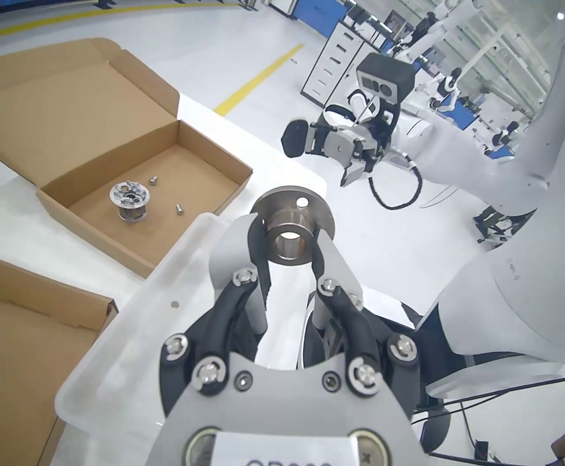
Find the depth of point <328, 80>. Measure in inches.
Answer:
approximately 104.3 in
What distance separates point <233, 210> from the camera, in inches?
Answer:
approximately 20.5 in
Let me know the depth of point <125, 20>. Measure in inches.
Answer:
approximately 76.5 in
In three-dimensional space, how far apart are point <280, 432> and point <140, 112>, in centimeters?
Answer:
approximately 58.8 cm
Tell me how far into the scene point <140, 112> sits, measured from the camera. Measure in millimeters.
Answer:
approximately 441 mm
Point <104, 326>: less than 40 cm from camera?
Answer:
yep
